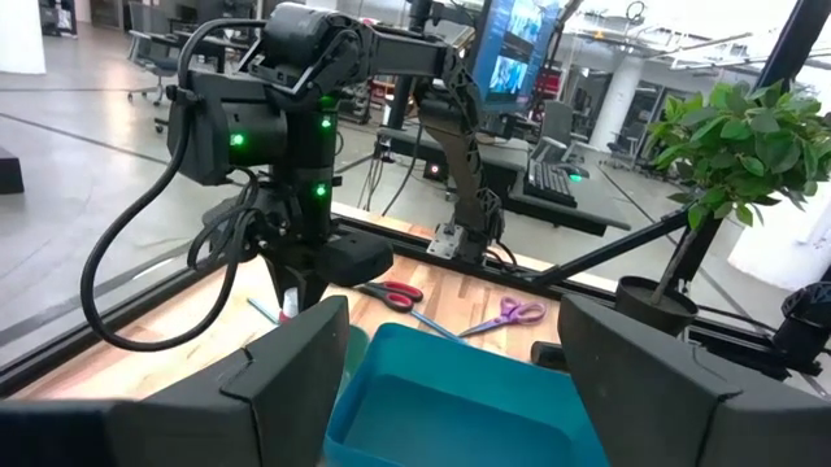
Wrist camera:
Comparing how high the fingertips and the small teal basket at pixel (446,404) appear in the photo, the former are higher.
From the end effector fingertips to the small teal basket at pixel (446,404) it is 41.3 centimetres.
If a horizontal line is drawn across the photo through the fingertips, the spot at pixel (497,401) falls below it.
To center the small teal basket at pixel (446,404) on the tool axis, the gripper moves 2.0 centimetres to the right and 29.1 centimetres down.
